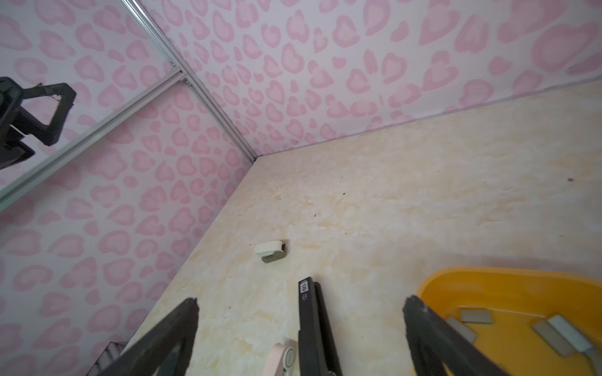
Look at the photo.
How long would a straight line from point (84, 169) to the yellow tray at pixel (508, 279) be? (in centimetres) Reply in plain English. The 3D distance between point (84, 169) and the yellow tray at pixel (508, 279) comes to 87.7 centimetres.
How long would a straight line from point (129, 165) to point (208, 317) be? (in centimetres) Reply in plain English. The 3D distance between point (129, 165) and point (208, 317) comes to 49.6 centimetres.
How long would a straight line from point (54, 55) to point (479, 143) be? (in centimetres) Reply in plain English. The 3D distance between point (54, 55) and point (479, 143) comes to 99.9 centimetres.
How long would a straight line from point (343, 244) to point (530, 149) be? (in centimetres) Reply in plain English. The 3D distance between point (343, 244) and point (530, 149) comes to 33.1 centimetres.
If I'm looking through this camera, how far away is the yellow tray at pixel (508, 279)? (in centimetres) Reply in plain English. The range from the camera to the yellow tray at pixel (508, 279) is 20.6 centimetres.
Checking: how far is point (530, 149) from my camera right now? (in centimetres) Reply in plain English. The depth of point (530, 149) is 33.4 centimetres.
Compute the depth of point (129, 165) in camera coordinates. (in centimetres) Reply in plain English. By my estimate, point (129, 165) is 64.5 centimetres from the camera.
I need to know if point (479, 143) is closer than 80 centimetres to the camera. Yes.
